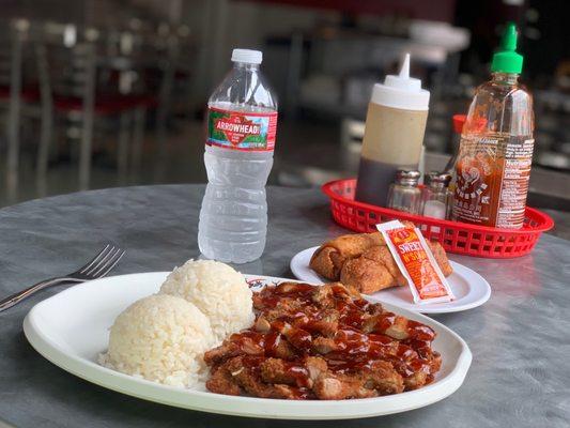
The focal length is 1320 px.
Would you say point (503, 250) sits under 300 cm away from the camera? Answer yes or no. yes
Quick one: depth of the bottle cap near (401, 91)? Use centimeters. 136 cm
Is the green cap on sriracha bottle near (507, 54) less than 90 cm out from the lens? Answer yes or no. no
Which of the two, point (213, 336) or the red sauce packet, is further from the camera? the red sauce packet
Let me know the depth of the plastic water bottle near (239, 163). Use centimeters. 139 cm
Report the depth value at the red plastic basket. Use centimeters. 132 cm
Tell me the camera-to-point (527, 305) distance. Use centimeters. 120 cm
